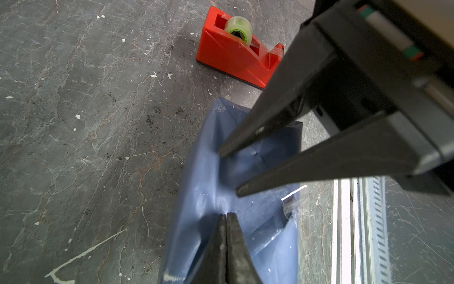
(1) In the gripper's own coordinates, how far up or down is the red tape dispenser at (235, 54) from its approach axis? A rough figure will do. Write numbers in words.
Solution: Up: eight centimetres
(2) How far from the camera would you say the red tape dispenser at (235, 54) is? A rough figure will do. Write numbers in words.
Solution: Twenty-seven centimetres
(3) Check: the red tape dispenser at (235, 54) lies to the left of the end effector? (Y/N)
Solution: N
